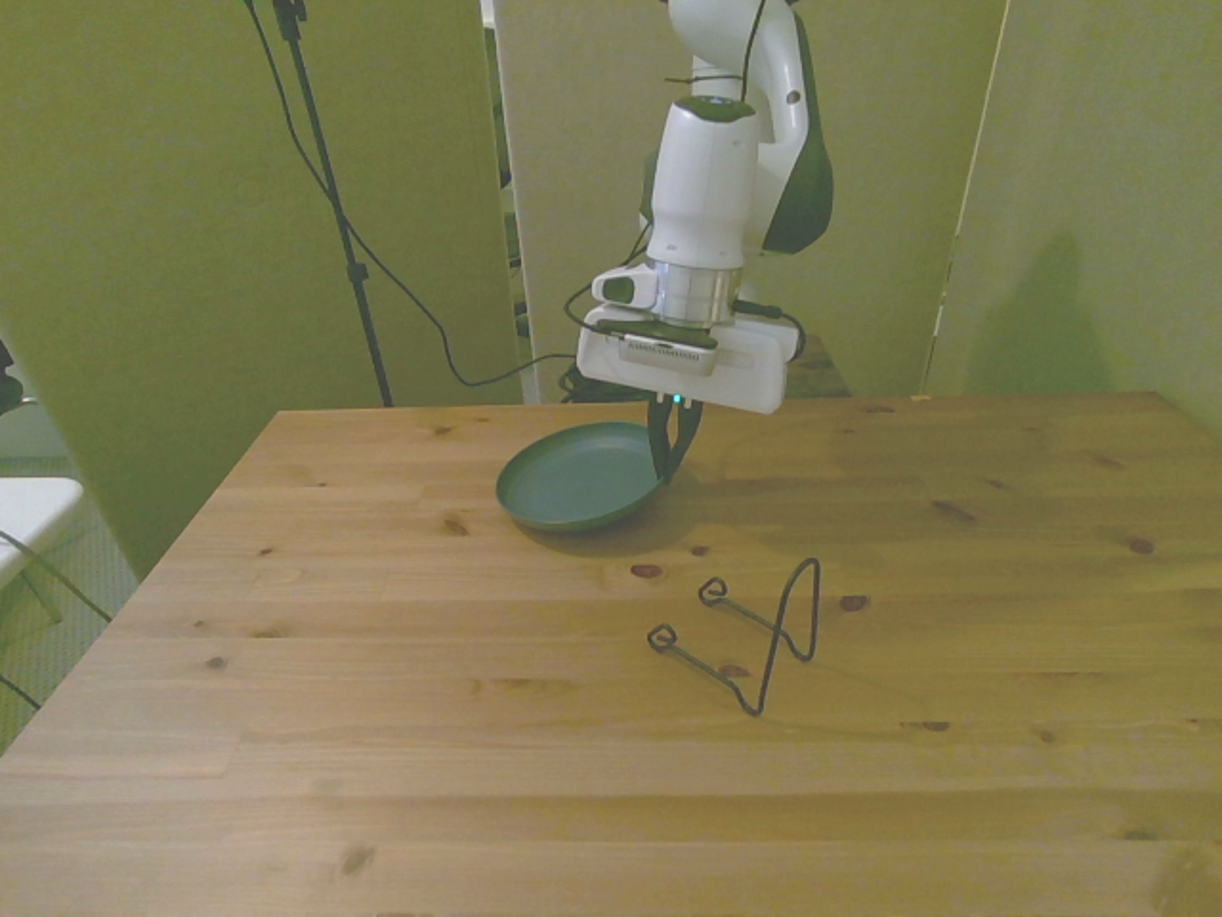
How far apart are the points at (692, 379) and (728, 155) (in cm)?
19.4
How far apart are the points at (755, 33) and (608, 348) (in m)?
0.346
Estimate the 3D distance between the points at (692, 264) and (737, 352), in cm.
9.2
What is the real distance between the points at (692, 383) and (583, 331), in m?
0.114
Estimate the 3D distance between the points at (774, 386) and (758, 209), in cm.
16.5
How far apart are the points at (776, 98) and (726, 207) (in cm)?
21.5
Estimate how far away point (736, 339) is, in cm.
65.1
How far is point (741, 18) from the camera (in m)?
0.720
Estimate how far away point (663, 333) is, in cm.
67.6
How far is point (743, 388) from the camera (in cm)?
66.6
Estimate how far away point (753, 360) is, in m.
0.656
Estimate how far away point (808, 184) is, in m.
0.662
